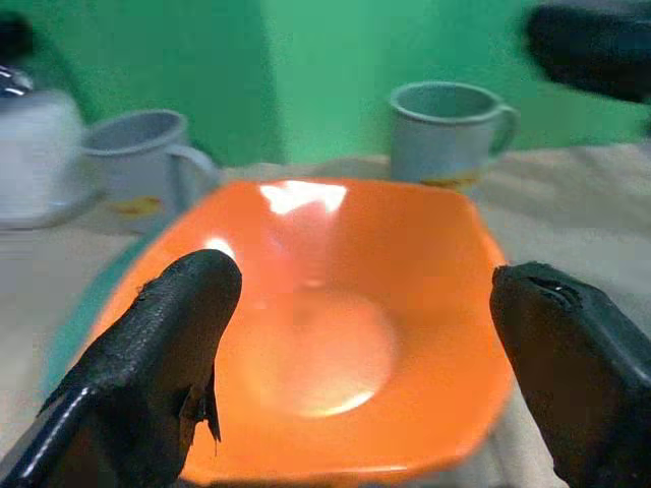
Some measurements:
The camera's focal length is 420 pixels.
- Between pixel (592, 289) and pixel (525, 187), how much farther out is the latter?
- Roughly 291mm.
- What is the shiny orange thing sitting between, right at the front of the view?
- It is between the two black-covered gripper fingers.
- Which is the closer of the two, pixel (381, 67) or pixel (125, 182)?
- Pixel (125, 182).
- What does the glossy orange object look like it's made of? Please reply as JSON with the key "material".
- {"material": "plastic"}
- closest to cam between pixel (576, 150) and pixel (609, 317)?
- Pixel (609, 317).
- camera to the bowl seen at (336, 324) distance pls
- Roughly 245mm.
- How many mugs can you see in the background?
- There are two mugs in the background.
